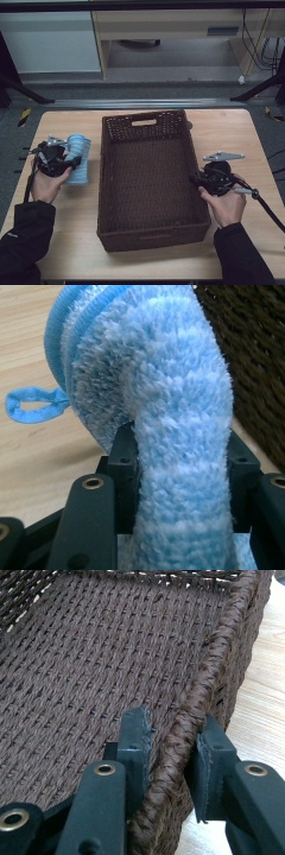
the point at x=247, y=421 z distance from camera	0.198 m
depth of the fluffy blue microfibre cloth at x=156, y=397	0.075 m
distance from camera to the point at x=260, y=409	0.180 m
